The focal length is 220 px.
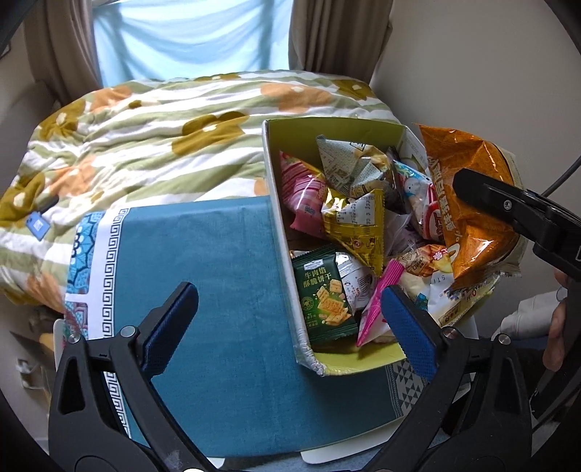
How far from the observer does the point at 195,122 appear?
70.5cm

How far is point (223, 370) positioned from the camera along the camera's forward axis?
9.00 inches

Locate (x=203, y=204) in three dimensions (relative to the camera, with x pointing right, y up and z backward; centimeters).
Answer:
(-14.8, 3.1, -36.3)

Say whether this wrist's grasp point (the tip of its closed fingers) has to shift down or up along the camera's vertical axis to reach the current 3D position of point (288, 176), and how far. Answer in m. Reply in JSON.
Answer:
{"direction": "up", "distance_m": 0.094}

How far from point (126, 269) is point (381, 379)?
0.41 metres

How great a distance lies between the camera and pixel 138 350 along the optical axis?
6.0 cm

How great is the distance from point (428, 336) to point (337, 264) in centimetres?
15.3

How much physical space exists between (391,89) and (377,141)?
38.37 inches

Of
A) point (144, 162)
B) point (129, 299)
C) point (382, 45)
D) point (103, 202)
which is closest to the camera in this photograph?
point (129, 299)

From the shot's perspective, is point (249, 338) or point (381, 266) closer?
point (381, 266)

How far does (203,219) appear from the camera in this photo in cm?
33.6

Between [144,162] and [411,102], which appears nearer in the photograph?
[144,162]

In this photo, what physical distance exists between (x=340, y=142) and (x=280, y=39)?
3.890 feet

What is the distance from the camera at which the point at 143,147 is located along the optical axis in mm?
655

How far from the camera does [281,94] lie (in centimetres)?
79.3

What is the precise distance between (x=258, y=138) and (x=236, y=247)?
468mm

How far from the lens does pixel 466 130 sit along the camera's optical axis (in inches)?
22.69

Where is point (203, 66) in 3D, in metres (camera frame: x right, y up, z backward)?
(-0.494, 0.891, -0.980)

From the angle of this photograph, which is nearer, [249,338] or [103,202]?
[249,338]

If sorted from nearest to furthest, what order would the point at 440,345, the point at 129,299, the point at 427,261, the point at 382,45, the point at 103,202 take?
the point at 440,345, the point at 427,261, the point at 129,299, the point at 103,202, the point at 382,45

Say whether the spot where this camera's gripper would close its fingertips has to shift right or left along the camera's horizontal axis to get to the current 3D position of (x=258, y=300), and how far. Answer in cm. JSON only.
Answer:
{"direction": "left", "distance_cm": 4.3}

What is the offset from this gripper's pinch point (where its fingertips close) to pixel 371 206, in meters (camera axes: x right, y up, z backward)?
(0.080, 0.050, -0.078)

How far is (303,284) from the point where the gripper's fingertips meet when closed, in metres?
0.09

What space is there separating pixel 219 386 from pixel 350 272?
8.57 inches

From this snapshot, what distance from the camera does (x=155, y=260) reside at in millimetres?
293

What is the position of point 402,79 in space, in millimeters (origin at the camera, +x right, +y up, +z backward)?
(581, 735, -871)

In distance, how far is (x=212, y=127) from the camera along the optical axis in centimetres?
69.5
